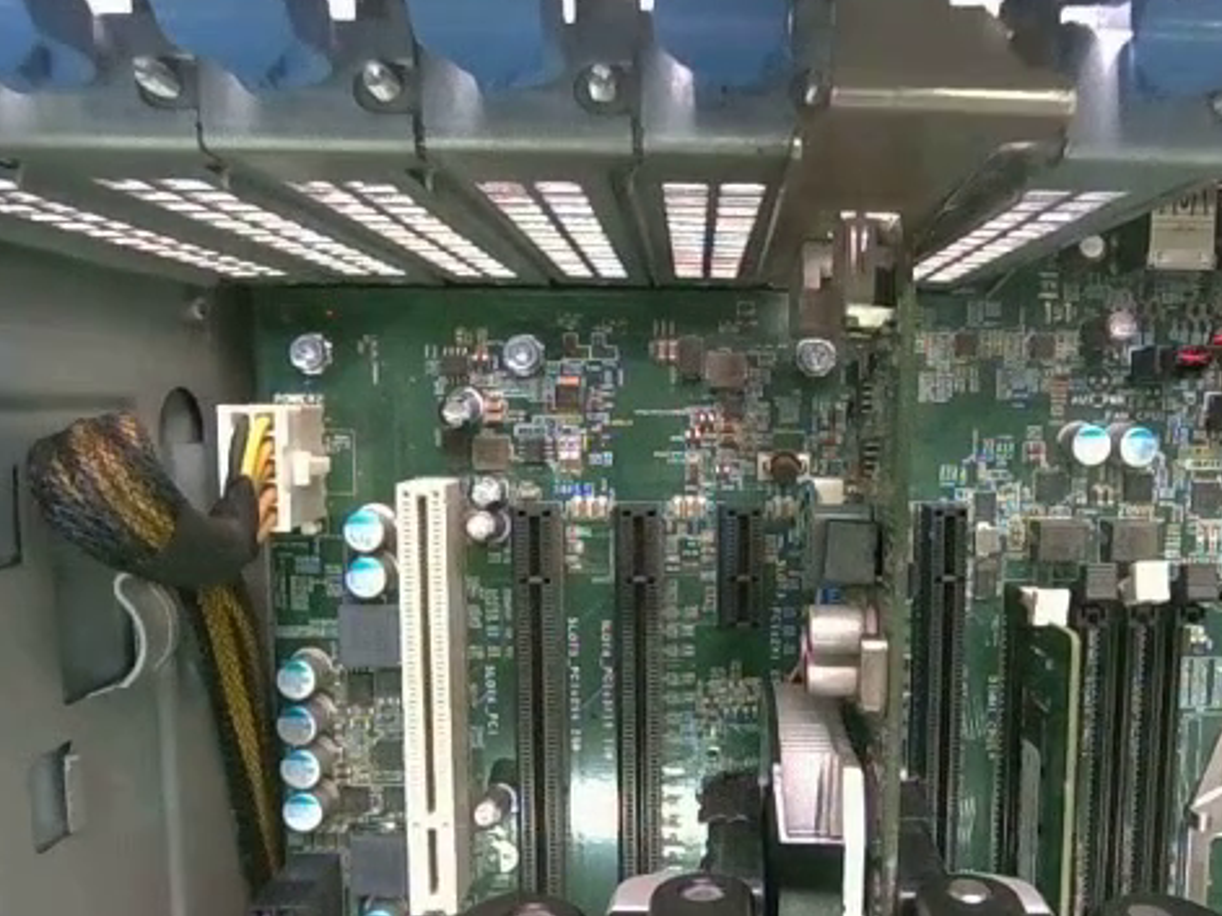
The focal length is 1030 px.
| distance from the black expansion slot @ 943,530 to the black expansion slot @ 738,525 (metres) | 0.04 |
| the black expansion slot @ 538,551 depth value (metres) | 0.20 |
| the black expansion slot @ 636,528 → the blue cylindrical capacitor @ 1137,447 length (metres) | 0.10 |
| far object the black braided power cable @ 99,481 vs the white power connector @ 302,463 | white power connector |
